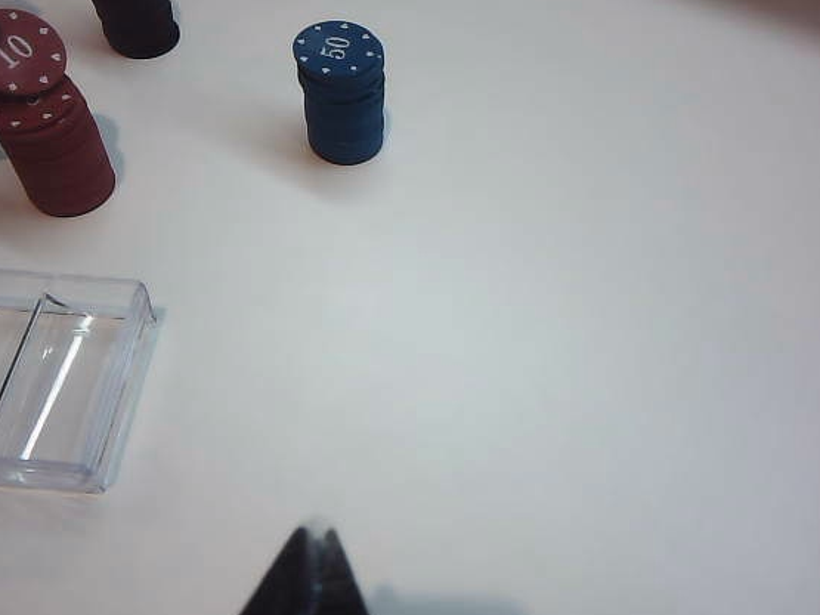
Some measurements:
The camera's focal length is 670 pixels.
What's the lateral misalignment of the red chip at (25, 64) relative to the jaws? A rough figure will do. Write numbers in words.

one hundred forty-one millimetres left

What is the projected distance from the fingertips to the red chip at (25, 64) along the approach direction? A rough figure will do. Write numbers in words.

two hundred sixteen millimetres

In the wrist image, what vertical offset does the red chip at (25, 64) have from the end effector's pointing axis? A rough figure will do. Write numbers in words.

eight millimetres up

